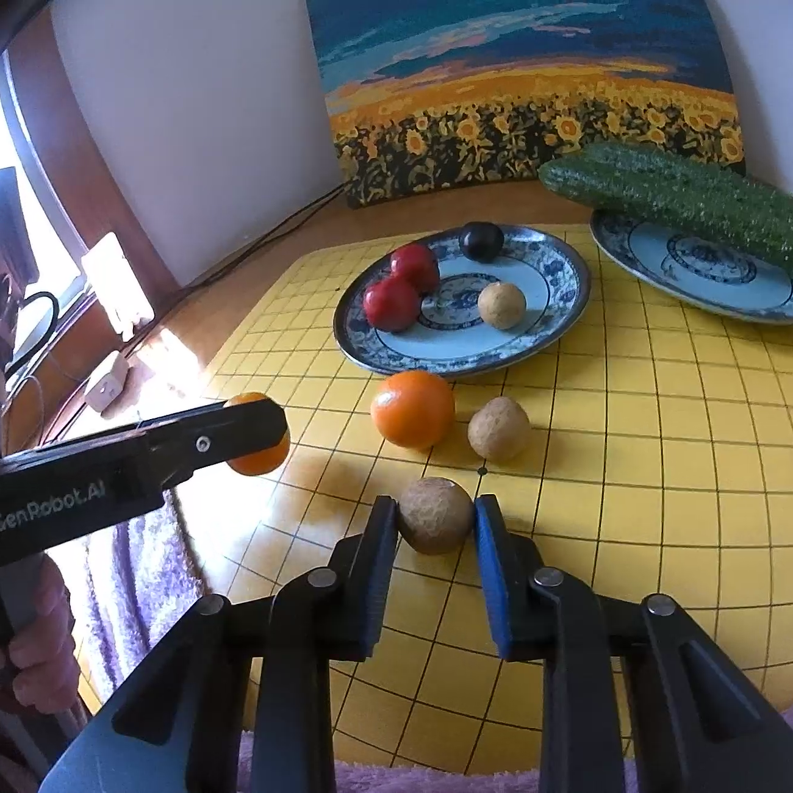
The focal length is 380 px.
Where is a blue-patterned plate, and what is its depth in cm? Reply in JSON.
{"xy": [448, 342], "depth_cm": 19.0}
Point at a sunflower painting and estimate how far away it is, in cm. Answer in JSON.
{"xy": [438, 94], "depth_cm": 30.7}
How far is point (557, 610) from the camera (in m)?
0.067
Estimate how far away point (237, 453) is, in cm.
11.5
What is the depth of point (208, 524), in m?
0.160
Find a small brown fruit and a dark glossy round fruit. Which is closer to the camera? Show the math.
Small brown fruit: at (435, 505), depth: about 11.0 cm
Dark glossy round fruit: at (482, 240), depth: about 21.8 cm
Comparison: 11.0 < 21.8
Closer: small brown fruit
